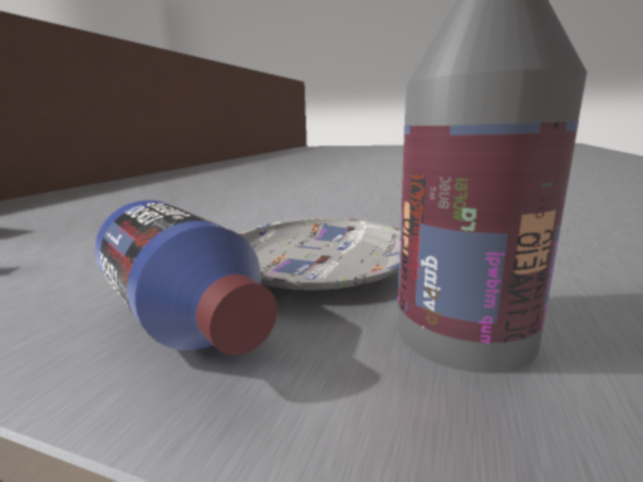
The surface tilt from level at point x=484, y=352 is 90°.
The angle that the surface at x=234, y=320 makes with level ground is 90°.
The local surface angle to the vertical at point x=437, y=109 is 0°.
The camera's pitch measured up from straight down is 72°.
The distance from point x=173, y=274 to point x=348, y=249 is 175 millimetres.
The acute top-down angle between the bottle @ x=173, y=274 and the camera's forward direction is 39°.
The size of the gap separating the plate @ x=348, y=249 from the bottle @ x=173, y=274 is 9 millimetres.
